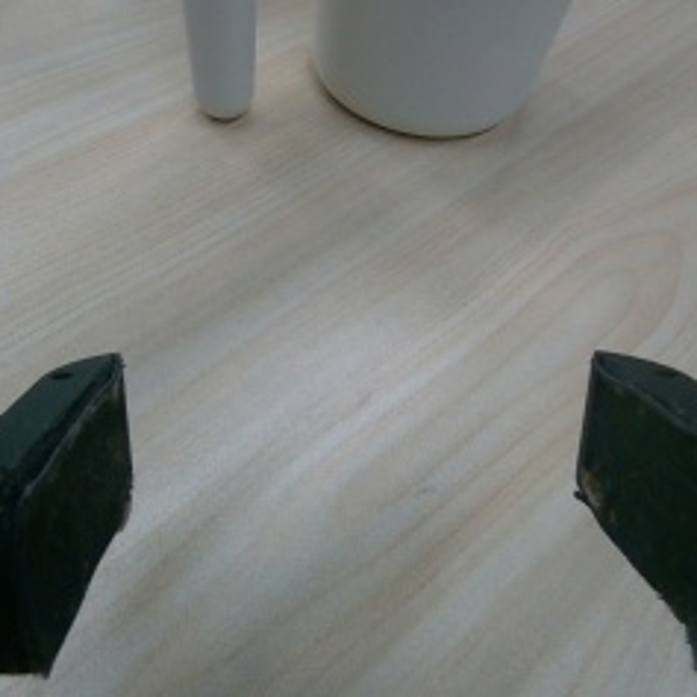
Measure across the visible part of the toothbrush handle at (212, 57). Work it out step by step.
True size ≈ 1.8 cm
Endpoints: (189, 57), (254, 57)
Size in pixels = 254 - 189 = 65 px
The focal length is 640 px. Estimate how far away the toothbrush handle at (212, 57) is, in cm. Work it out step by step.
Distance from the camera = focal length × true size / size in pixels = 640 × 1.8 / 65 = 17.7 cm
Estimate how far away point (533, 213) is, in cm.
18.0
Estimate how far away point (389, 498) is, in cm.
13.1
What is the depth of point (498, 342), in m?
0.155
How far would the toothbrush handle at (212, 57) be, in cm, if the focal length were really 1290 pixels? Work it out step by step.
Distance from the camera = focal length × true size / size in pixels = 1290 × 1.8 / 65 = 35.7 cm
